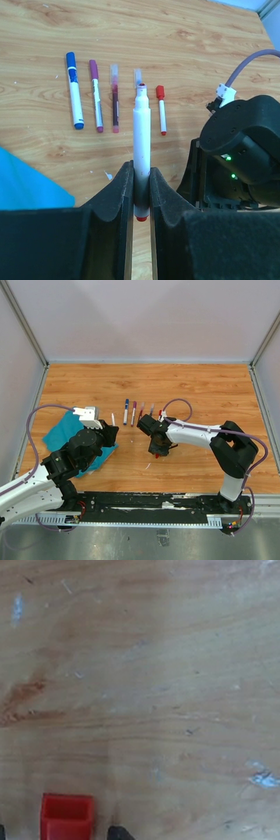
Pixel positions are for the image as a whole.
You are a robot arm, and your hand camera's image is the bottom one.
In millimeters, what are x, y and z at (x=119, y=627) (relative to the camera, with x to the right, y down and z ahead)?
(-5, -16, 121)

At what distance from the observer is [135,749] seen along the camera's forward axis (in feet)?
0.443

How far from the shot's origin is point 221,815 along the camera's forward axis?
0.481 ft

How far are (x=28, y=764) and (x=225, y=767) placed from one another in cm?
5.0

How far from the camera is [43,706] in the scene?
0.420 feet

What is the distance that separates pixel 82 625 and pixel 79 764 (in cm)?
3.6

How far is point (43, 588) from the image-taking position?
0.380 feet

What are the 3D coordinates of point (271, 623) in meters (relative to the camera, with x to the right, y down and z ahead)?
(0.027, -0.016, 0.123)

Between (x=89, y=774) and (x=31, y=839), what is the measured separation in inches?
1.11

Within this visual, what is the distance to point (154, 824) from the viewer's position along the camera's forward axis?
147 millimetres

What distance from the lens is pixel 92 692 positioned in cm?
12.7

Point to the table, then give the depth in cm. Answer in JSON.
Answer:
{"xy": [244, 605], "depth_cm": 12.1}

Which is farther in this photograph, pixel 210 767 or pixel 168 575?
pixel 210 767

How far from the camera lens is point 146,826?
0.147 metres

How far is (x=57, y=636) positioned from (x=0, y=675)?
1.6cm

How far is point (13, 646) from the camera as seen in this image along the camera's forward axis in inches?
4.76
